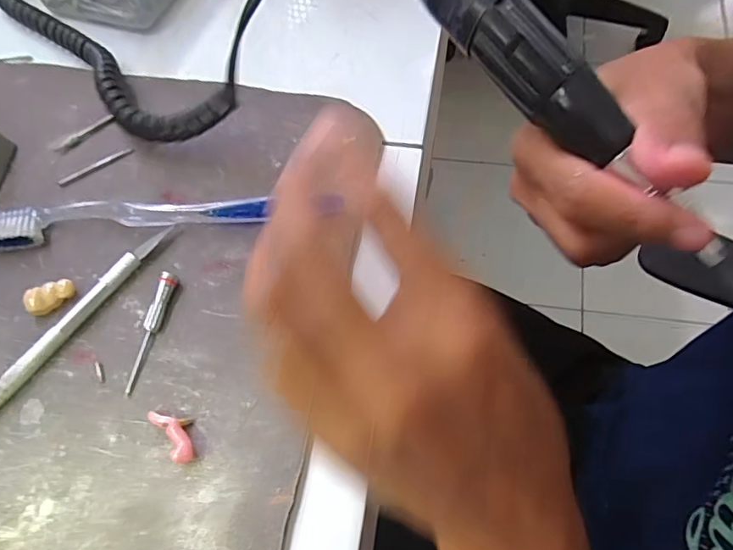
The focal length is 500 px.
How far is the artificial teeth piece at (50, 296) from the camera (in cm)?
24.0
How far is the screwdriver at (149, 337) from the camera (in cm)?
23.2
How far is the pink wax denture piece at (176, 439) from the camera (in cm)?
21.3
